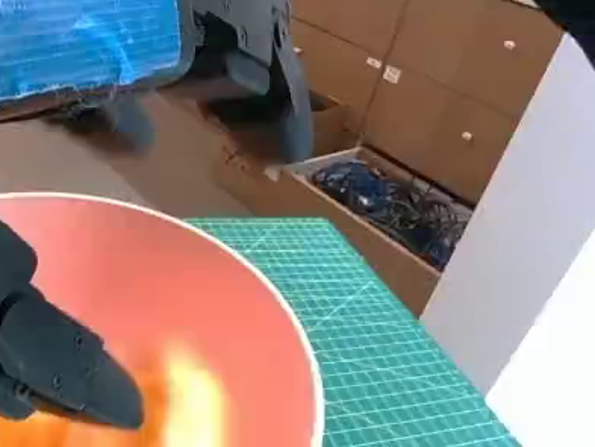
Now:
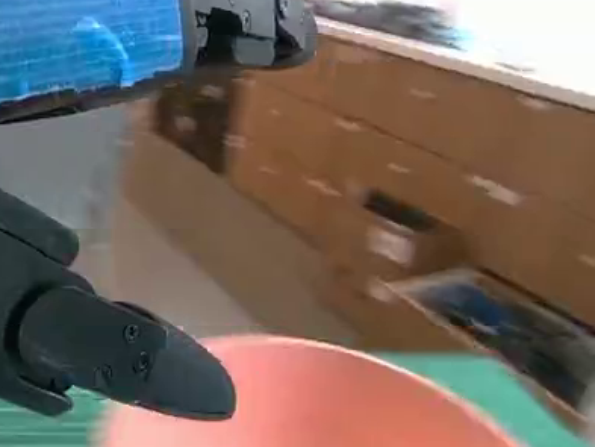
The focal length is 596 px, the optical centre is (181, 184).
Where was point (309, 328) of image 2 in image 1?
[204, 207]
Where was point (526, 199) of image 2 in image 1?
[406, 76]
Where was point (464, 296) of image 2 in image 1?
[348, 171]
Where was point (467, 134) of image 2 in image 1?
[359, 12]
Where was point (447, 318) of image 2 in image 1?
[330, 192]
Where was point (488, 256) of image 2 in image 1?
[373, 134]
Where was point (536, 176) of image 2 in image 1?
[420, 54]
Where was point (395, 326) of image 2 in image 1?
[284, 202]
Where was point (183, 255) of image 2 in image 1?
[81, 140]
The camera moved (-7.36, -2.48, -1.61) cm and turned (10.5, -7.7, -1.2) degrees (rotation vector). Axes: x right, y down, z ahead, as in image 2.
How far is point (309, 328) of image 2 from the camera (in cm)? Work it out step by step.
Same point in image 1: (204, 207)
Lens distortion: small
With the camera's turn undone = (204, 207) rotated by (-10.5, 7.7, 1.2) degrees = (285, 321)
Disparity in x = 285 - 309 = -24 px
Pixels from centre = 285 - 181 = 104 px
Depth = (focal length * move right - pixels from centre * move ahead) / disparity = (596 * (-7.36) - 104 * (-1.61)) / (-24) = (-4386.56 - (-167.44)) / (-24) = -4219.12 / (-24) = 175.8 cm
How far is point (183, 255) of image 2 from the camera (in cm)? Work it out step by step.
Same point in image 1: (81, 140)
Lens distortion: small
With the camera's turn undone = (81, 140) rotated by (-10.5, 7.7, 1.2) degrees = (162, 248)
Disparity in x = 162 - 183 = -21 px
Pixels from centre = 162 - 181 = -19 px
Depth = (focal length * move right - pixels from centre * move ahead) / disparity = (596 * (-7.36) - (-19) * (-1.61)) / (-21) = (-4386.56 - 30.59) / (-21) = -4417.15 / (-21) = 210.3 cm
